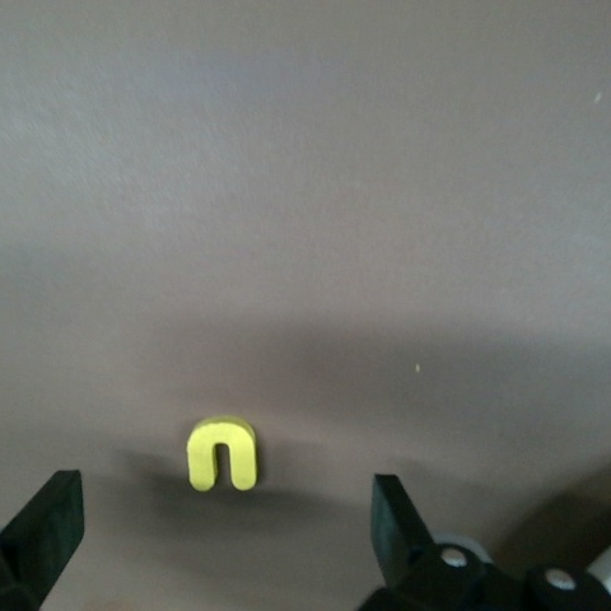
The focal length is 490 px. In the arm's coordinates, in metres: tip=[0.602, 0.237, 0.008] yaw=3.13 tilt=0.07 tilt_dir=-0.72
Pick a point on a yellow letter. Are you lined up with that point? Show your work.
Yellow letter: pixel (231, 432)
Going straight down, the gripper lands at: (234, 477)
Error right in the image ≈ 0.000 m
Error up in the image ≈ 0.017 m
Image right, in the arm's axes = (cos(yaw), sin(yaw)) = (cos(3.13), sin(3.13)) = (-1.000, 0.012)
Image up, in the arm's axes = (-sin(yaw), cos(yaw)) = (-0.012, -1.000)
Move = error right * image right + error up * image up = 0.000 * (-1.000, 0.012) + 0.017 * (-0.012, -1.000) = (0.000, -0.017) m
New position = tip + move = (0.602, 0.237) + (0.000, -0.017) = (0.602, 0.220) m
Distance to move = sqrt(0.000^2 + (-0.017)^2) = 0.017 m
Lined up (within 0.02 m)? 0.017 < 0.02, so yes
